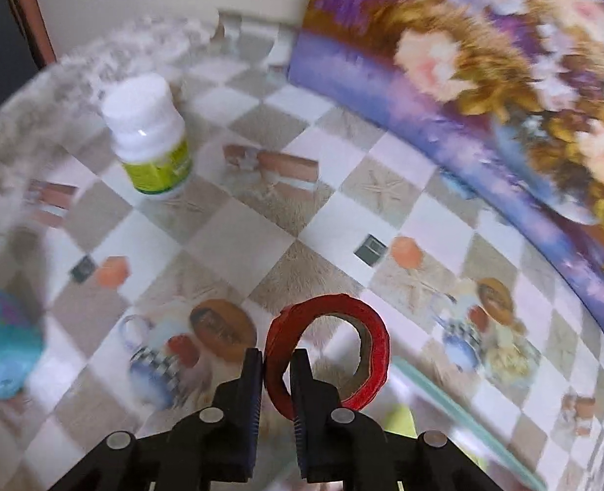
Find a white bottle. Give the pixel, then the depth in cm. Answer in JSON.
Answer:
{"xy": [148, 137], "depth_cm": 18.9}

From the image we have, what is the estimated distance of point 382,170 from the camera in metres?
0.292

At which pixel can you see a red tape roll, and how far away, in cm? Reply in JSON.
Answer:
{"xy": [328, 348], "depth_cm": 20.9}

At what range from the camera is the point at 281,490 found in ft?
0.504

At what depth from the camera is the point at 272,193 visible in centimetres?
26.3

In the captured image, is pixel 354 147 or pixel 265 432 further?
pixel 354 147

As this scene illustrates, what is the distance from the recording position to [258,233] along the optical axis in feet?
0.801

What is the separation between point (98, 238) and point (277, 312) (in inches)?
6.81

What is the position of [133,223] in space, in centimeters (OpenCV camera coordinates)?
(-14.7, -2.2, 23.5)

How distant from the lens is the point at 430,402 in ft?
0.647

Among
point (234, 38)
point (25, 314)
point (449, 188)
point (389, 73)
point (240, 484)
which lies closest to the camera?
point (240, 484)

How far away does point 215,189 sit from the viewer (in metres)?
0.260

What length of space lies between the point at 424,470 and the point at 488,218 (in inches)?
11.92

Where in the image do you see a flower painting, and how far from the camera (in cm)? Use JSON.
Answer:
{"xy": [488, 78], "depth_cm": 21.0}

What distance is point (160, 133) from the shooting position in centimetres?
19.8

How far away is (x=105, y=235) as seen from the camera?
0.227 m

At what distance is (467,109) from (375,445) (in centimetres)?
29.2

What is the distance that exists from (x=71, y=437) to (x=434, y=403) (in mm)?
290

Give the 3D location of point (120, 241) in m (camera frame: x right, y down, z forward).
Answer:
(-0.155, -0.006, 0.226)

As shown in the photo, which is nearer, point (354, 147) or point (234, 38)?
point (354, 147)
